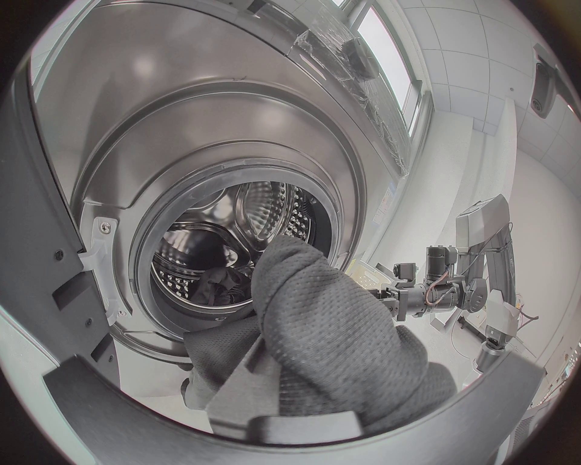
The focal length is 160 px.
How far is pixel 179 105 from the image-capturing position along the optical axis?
0.270ft

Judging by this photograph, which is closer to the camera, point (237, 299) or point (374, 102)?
point (374, 102)

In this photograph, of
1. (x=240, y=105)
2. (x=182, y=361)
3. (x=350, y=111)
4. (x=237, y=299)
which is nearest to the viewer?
(x=240, y=105)

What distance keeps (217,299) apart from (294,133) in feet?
1.180

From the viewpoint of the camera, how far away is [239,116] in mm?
113

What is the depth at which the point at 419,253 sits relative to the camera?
180.2 cm

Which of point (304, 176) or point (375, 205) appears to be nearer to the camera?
point (304, 176)

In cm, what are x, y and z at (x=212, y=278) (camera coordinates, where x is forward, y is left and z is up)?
(34.4, 18.5, -11.0)

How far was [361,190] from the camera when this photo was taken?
0.255 meters

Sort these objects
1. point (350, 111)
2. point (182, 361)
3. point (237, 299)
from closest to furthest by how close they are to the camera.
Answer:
1. point (350, 111)
2. point (182, 361)
3. point (237, 299)

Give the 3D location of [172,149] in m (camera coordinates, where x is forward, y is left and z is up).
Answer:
(0.098, 0.093, 0.066)

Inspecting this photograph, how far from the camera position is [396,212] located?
205.0 centimetres

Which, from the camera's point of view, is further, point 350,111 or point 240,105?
point 350,111

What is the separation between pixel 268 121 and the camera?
12.9 centimetres

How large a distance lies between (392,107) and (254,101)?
0.840 ft

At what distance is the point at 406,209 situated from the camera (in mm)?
1954

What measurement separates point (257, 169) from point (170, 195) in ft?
0.268

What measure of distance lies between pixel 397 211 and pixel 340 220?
232.8 cm

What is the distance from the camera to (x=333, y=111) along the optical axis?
14.9cm

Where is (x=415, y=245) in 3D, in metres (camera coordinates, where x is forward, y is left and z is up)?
(1.857, -1.761, -0.187)

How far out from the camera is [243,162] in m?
0.134

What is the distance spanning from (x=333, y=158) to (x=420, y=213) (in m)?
2.413

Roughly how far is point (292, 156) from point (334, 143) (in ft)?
0.211
